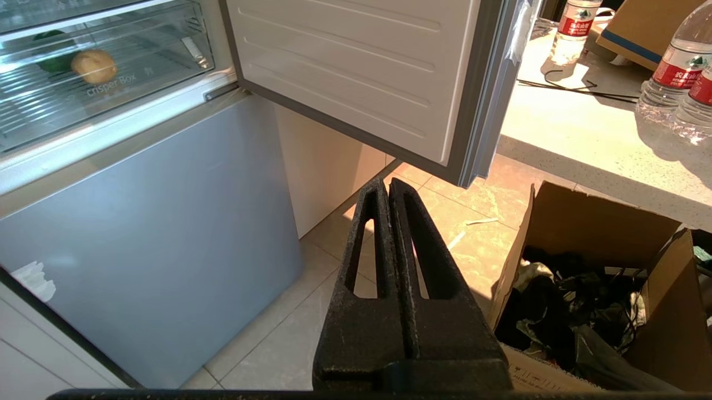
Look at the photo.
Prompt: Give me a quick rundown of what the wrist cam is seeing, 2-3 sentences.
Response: The black gripper points into a kitchen-like area with a tiled floor, next to an open fridge with a clear drawer holding a round yellowish-brown item and something dark green. On the right is a pale speckled counter with clear bottles with red and white labels and some dark cable. Below the counter sits an open cardboard box filled with dark, jumbled stuff.

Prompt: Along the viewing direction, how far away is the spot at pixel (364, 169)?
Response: 157.6 centimeters.

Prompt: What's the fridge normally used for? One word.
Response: Cooling

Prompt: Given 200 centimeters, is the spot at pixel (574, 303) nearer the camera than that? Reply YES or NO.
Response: YES.

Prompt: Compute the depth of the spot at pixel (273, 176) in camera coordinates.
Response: 101.7 centimeters.

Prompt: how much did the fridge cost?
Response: Can't tell from the photo.

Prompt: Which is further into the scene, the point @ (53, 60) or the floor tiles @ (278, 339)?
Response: The floor tiles.

